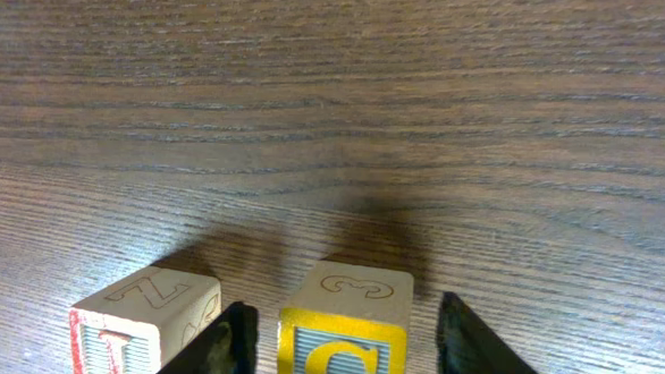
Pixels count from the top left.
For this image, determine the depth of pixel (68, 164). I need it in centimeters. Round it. 13cm
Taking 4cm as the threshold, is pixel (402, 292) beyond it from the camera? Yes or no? yes
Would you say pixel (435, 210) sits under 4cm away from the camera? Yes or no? no
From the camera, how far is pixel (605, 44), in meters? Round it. 0.09m
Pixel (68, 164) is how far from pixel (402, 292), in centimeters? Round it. 12cm
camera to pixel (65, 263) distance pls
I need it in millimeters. 140mm
